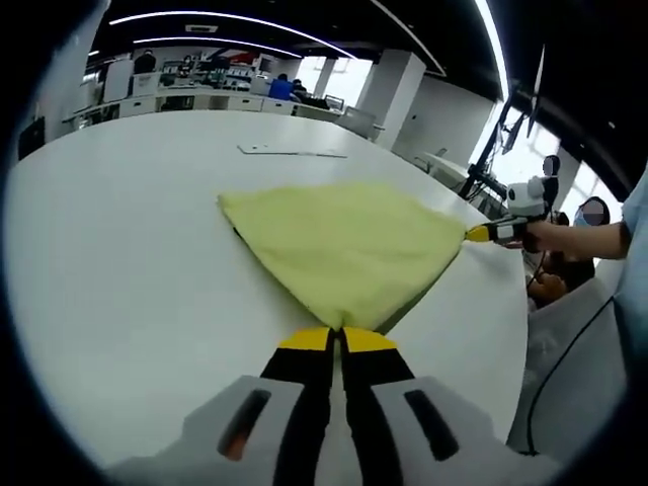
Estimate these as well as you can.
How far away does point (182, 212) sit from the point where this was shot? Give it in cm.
Point (182, 212) sits about 20 cm away.
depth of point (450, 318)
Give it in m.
0.20 m, roughly.
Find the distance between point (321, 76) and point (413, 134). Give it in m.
~3.45 m
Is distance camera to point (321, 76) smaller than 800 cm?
Yes
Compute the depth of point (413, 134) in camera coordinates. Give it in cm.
It's 449 cm away.
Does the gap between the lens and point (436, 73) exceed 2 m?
Yes
